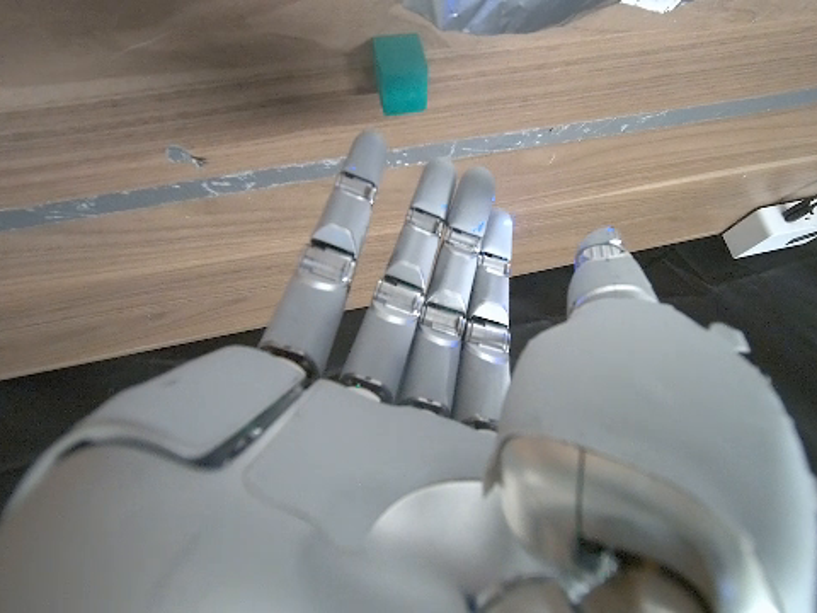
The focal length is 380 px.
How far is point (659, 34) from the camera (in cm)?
24.8
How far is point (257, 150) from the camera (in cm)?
25.0
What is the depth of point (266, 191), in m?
0.28
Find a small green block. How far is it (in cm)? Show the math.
Location: (397, 74)
Endpoints: (377, 76), (428, 72)
Size in the image = √((428 - 377)² + (76 - 72)²) = 51 px
True size ≈ 2.7 cm
Distance = focal length × true size / size in the image = 380 × 2.7 / 51 = 20.1 cm
